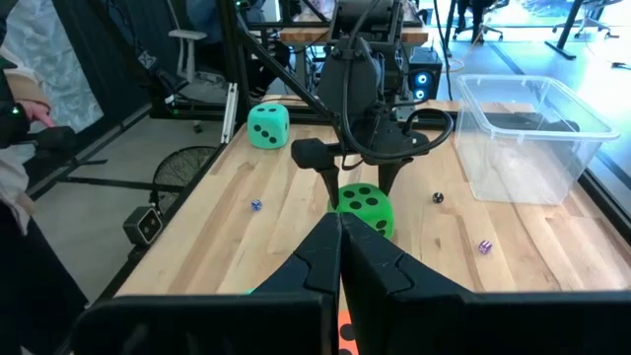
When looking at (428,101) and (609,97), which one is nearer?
(428,101)

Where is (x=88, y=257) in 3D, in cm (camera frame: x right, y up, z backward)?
(-110.2, -41.1, -154.5)

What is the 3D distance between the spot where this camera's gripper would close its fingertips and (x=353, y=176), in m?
0.536

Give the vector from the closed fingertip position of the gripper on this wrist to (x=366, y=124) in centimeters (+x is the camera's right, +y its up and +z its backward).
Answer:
(5.0, 7.5, -26.4)

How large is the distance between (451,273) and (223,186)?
42.8cm

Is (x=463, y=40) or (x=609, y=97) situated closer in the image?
(x=609, y=97)

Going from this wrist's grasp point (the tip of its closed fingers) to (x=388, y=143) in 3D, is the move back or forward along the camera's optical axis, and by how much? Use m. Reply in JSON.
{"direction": "forward", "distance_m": 0.257}

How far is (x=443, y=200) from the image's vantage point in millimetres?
571

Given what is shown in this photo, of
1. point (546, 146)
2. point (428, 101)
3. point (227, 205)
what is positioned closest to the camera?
point (546, 146)

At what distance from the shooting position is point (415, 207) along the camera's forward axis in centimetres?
55.9

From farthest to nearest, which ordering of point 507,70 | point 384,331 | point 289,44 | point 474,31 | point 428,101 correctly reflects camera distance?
point 474,31 > point 507,70 > point 289,44 > point 428,101 > point 384,331

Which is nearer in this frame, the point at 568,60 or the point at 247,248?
the point at 247,248

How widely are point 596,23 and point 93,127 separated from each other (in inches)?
211.87

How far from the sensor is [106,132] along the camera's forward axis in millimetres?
2550

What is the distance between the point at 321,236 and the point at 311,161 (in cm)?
31.7

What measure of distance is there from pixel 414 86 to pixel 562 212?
6.440ft

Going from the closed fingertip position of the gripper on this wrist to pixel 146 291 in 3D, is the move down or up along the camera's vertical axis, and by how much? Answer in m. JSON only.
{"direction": "down", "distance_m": 0.144}

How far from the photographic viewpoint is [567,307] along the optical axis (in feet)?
0.114

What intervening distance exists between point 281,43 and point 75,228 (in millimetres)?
1530

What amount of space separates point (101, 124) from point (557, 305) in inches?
118.82

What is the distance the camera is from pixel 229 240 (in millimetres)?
513

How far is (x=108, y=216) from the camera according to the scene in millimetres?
1790

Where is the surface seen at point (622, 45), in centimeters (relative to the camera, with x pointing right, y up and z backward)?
(349.7, 144.4, -359.1)

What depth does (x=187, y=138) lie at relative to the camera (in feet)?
8.209

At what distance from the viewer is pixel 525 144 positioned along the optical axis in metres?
0.486

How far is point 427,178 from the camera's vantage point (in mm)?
624

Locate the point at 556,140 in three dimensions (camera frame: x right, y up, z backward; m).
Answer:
(0.360, 0.049, -0.470)
